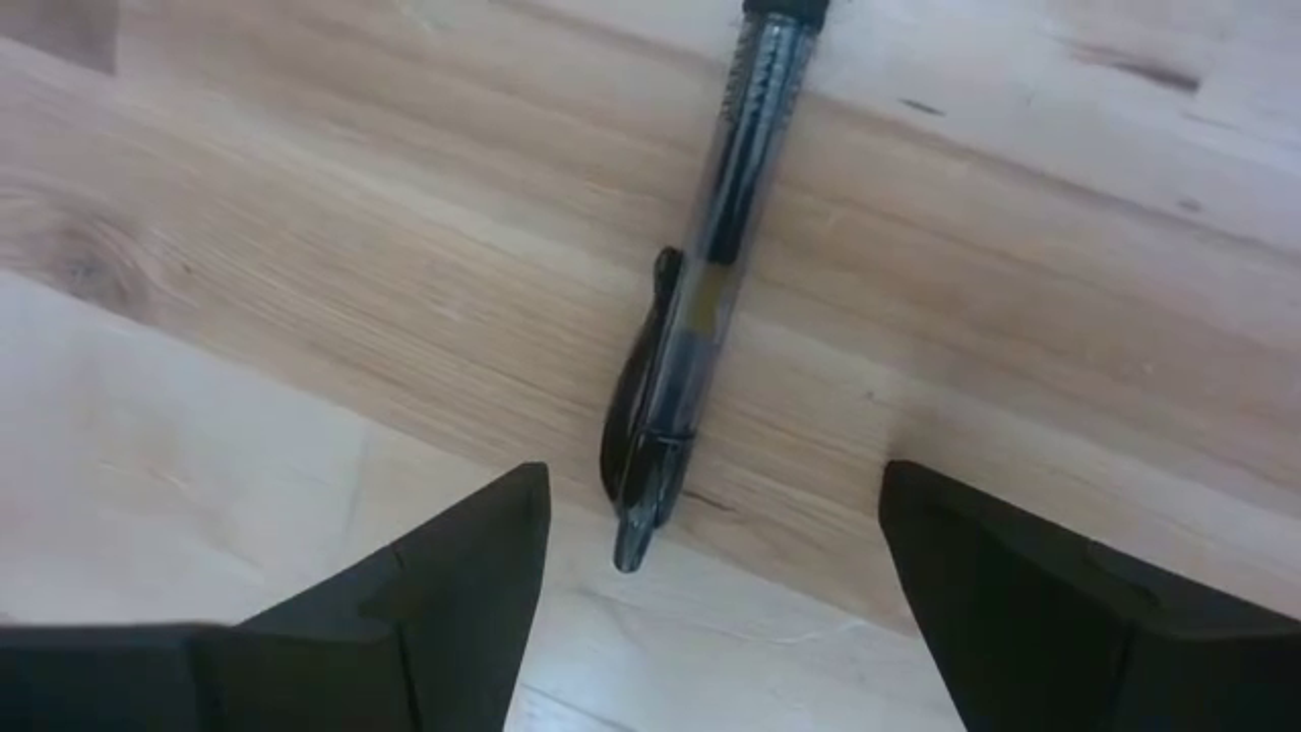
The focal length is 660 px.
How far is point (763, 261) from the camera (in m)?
0.094
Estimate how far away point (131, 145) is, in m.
0.107
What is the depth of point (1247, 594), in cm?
9.3
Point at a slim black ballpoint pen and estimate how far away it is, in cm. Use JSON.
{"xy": [657, 407], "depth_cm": 9.7}
